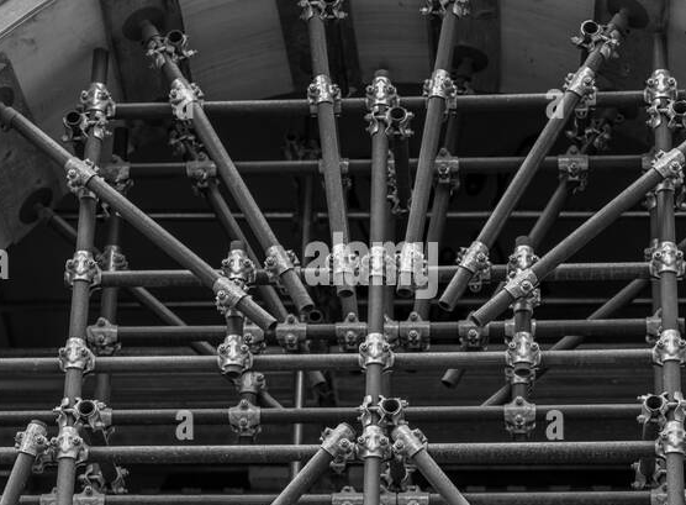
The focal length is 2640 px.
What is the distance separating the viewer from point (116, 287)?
45.2 feet

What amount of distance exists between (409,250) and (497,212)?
19.7 inches

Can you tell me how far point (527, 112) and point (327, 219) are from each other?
1.82 meters

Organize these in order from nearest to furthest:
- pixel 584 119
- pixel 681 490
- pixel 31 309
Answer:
pixel 681 490 < pixel 584 119 < pixel 31 309

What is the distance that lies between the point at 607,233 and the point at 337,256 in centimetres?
529

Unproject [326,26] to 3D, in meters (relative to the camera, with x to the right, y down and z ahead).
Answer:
(-0.09, -1.27, 14.87)

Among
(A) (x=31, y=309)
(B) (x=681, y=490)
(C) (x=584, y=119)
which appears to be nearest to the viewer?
(B) (x=681, y=490)

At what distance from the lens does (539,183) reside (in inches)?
703

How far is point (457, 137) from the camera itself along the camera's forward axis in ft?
54.3

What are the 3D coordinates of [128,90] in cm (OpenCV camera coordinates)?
(-119, -90, 1473)

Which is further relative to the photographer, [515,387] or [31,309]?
[31,309]

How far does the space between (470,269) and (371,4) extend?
2.15 m

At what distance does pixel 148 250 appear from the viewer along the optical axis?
61.2 feet

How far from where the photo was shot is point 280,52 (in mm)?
15252

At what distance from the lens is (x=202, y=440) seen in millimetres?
16656

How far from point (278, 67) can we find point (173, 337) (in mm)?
1839

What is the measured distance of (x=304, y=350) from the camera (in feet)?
44.0

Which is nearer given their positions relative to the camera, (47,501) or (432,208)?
(47,501)

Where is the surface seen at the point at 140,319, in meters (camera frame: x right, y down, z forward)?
(-1.38, 0.45, 17.92)

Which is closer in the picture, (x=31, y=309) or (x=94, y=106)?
(x=94, y=106)

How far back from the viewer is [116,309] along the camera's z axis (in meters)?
15.4

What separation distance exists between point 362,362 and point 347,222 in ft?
5.59

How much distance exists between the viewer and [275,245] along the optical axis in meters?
13.6
